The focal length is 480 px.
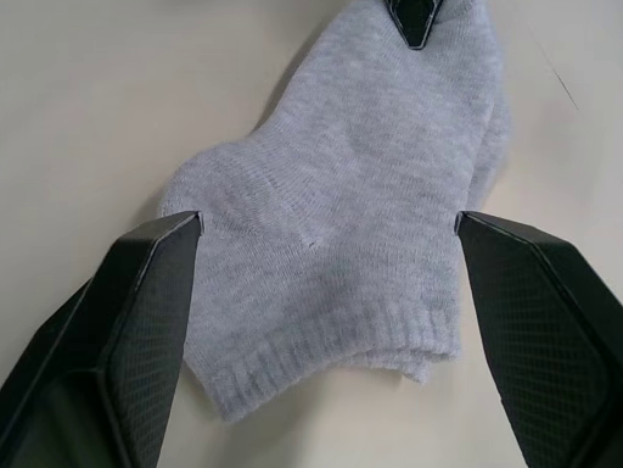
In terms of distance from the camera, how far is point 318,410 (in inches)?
4.98

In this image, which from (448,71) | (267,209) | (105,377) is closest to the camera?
(105,377)

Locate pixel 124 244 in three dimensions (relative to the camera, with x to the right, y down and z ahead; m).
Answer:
(-0.029, 0.002, 0.074)

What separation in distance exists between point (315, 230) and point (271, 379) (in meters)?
0.04

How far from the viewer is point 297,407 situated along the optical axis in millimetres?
125

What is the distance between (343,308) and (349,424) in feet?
0.10

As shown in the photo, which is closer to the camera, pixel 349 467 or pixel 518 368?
pixel 518 368

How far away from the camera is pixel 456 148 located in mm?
176

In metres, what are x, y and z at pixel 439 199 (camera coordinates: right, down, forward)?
(0.042, -0.012, 0.158)

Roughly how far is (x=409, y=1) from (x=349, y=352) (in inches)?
5.90

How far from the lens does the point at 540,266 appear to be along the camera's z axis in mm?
71

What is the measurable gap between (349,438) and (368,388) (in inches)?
0.53

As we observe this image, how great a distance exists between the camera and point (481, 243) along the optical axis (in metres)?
0.09

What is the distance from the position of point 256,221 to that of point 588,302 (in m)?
0.09

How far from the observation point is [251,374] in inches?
4.78

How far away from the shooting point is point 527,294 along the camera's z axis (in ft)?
0.24

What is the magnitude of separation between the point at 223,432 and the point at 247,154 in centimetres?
8.0

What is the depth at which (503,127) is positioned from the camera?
0.700 ft

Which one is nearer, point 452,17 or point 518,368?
point 518,368

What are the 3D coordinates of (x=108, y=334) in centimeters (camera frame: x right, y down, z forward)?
(-2.5, 1.3, 6.0)

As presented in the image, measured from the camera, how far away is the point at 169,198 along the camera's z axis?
13.6cm

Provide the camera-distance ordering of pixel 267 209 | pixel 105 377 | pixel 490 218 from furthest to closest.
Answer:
1. pixel 267 209
2. pixel 490 218
3. pixel 105 377

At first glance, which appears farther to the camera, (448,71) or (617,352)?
(448,71)
